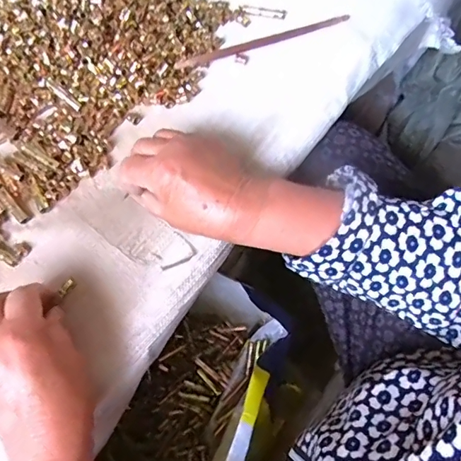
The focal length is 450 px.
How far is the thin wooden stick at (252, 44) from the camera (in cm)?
45.0
